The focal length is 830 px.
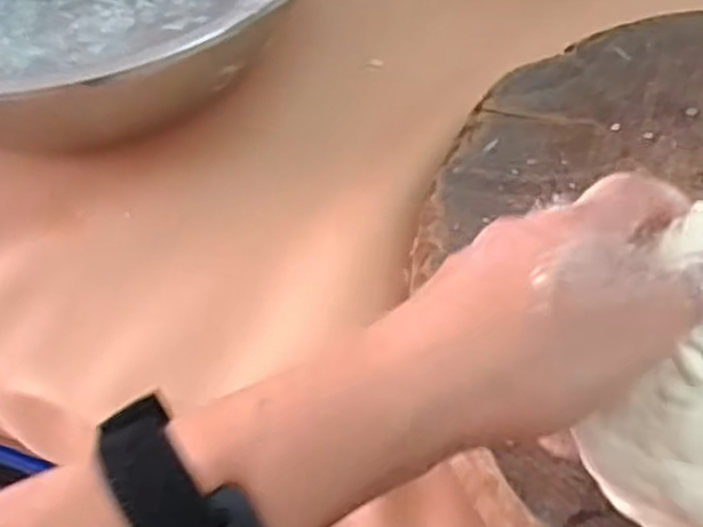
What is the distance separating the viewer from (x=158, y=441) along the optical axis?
229mm

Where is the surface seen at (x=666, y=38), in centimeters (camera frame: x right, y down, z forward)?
(16.4, -12.0, 45.9)

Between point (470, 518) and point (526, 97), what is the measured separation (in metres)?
0.21

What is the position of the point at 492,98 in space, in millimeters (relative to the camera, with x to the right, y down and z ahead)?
(70, -85, 437)

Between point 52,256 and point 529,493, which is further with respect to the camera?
point 52,256

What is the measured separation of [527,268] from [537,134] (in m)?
0.19

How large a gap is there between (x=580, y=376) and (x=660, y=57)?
0.27 metres

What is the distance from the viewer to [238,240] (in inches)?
16.53

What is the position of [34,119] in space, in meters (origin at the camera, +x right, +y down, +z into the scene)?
(-0.155, -0.070, 0.388)

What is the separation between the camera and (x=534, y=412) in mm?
239

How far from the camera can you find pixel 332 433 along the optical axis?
222 millimetres

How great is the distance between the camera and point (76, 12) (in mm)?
542

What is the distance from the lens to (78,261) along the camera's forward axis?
1.365 feet

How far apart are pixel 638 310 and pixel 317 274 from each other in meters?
0.19

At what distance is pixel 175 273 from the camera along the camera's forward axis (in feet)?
1.35

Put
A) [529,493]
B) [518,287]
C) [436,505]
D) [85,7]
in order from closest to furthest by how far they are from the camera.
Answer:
[518,287] < [529,493] < [436,505] < [85,7]

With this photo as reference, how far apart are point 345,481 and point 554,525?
119 millimetres

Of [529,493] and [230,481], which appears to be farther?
[529,493]

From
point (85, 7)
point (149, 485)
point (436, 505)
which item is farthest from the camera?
point (85, 7)

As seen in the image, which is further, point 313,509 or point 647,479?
point 647,479

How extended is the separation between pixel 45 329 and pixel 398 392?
0.779 ft

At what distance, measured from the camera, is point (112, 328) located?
40.0 centimetres

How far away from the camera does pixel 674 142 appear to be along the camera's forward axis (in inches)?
16.42
